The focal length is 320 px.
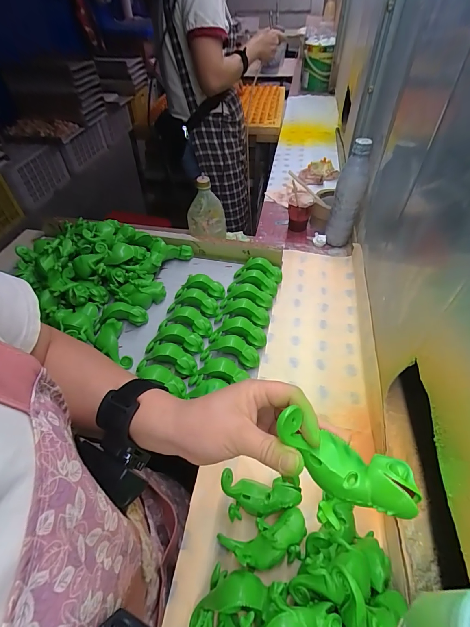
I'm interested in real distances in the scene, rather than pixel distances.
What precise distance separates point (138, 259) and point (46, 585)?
0.548m

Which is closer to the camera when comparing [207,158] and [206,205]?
[206,205]

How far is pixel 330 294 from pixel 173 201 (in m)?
1.212

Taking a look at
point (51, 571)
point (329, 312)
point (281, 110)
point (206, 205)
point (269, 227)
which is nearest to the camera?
point (51, 571)

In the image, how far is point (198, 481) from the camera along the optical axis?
1.337 feet

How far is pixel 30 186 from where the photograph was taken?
7.539ft

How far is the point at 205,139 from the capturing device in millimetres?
1010

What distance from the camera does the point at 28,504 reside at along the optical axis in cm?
15.9

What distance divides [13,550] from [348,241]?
752mm

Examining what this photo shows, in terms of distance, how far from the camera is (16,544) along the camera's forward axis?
149mm

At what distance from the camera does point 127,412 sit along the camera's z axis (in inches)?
10.35

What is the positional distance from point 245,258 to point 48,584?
0.614m

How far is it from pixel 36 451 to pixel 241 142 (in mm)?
1127

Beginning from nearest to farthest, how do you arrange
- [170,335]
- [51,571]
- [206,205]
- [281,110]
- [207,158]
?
[51,571] < [170,335] < [206,205] < [207,158] < [281,110]

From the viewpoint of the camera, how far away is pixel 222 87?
87.9 centimetres

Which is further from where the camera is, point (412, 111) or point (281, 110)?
point (281, 110)

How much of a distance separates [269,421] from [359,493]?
0.266 ft

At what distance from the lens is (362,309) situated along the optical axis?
592 millimetres

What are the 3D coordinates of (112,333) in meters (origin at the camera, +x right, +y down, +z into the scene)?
(-0.209, 0.034, 0.542)

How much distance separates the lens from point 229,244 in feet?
2.280

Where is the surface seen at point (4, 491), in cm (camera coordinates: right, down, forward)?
(-11.1, 8.5, 15.2)

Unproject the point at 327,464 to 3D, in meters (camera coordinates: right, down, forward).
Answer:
(0.065, 0.105, 0.221)

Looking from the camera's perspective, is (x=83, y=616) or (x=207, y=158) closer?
(x=83, y=616)
